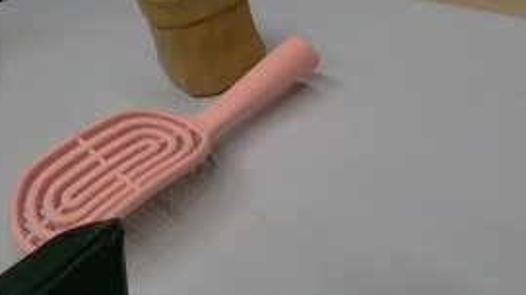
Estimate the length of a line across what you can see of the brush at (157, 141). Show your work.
Actual size ≈ 21.7 cm
Edges: (12, 225), (313, 53)
Size in pixels = √((313 - 12)² + (225 - 53)²) = 347 px
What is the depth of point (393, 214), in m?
0.22
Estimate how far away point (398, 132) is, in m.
0.27
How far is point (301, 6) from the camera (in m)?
0.41
